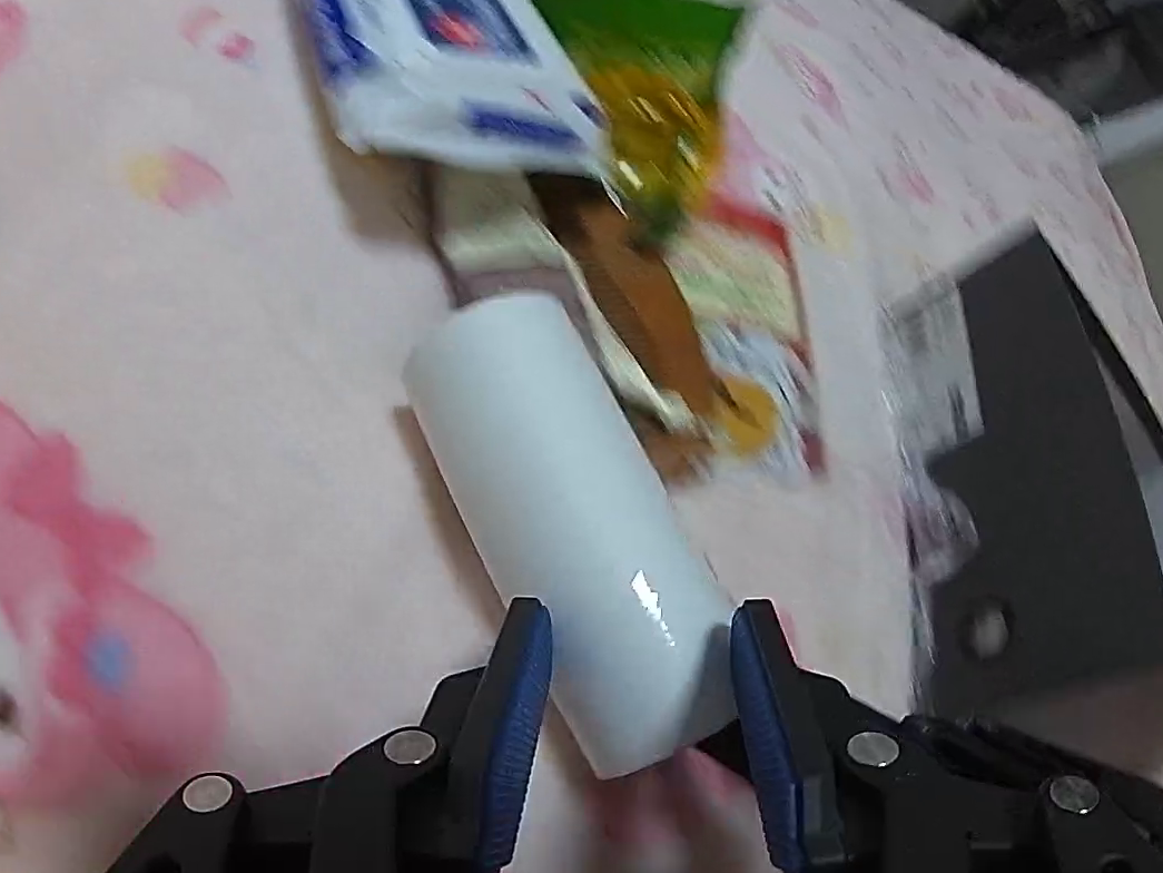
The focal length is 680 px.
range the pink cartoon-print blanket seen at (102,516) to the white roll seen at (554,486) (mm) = 91
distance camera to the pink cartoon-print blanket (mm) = 99
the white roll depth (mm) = 135
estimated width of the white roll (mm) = 41
